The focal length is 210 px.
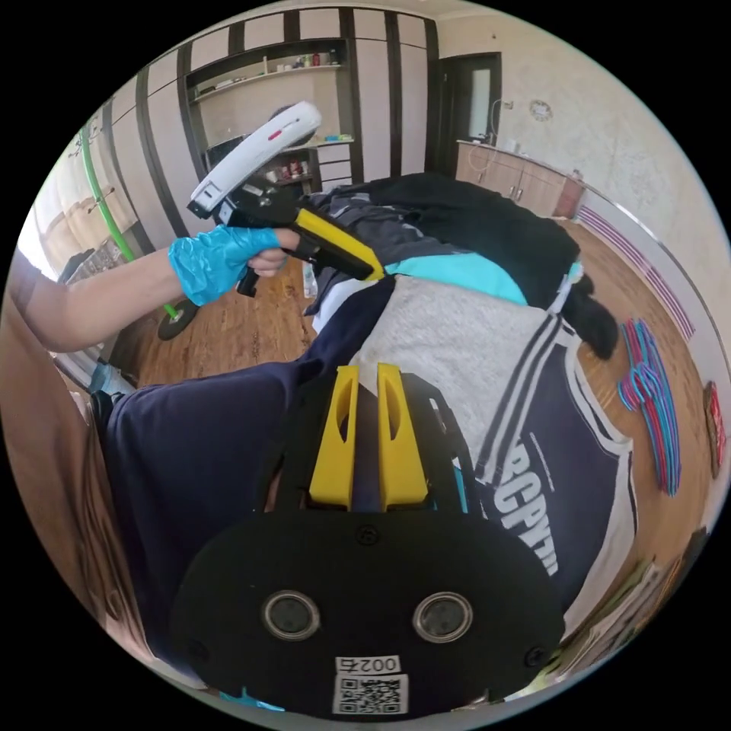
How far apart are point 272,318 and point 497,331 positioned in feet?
3.946

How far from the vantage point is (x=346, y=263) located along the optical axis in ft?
0.616

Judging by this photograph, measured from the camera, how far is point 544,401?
0.229 meters

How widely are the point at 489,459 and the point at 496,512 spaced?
0.062 metres

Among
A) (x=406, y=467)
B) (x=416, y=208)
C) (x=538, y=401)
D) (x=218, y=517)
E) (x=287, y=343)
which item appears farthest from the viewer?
(x=287, y=343)

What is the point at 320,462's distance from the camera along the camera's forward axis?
67 millimetres

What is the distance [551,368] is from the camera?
9.89 inches

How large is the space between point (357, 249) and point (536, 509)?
354 mm

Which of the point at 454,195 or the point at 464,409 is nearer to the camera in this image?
the point at 464,409

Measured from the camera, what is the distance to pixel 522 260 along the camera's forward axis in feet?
0.998

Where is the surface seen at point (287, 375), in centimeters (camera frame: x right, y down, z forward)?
(-9.9, 1.0, 25.0)

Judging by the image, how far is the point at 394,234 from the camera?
34.1 centimetres

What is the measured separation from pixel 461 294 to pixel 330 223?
20.1 centimetres

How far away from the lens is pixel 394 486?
6.1cm

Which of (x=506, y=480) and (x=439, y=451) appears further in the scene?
(x=506, y=480)

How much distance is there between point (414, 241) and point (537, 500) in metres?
0.435

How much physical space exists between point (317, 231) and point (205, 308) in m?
1.698

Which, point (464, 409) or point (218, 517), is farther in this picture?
point (464, 409)

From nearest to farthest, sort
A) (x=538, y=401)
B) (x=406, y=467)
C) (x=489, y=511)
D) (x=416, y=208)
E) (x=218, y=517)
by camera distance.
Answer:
(x=406, y=467), (x=218, y=517), (x=489, y=511), (x=538, y=401), (x=416, y=208)

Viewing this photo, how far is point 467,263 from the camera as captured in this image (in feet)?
0.969

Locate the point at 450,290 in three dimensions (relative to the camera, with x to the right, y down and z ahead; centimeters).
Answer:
(11.7, -10.9, 27.4)

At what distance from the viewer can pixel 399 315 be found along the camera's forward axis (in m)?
0.253

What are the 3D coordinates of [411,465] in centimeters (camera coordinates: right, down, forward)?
(1.5, 3.3, 6.7)
